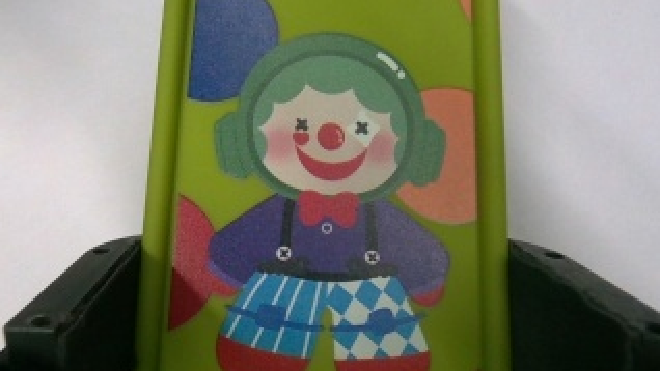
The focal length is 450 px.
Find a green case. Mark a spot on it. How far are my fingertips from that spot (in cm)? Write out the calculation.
Where the fingertips would meet: pixel (309, 262), depth: about 11.2 cm
Green case: pixel (324, 318), depth: about 8.0 cm
Forward = object depth - fingertip depth = 8.0 - 11.2 = -3.2 cm
Right of the fingertips: about 0.0 cm
Down from the fingertips: about 0.8 cm
Straight-line distance = sqrt(forward^2 + right^2 + down^2) = sqrt((-3.2)^2 + 0.0^2 + 0.8^2) = 3.3 cm
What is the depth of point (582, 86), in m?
0.142
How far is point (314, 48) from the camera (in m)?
0.087
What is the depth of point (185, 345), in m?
0.080
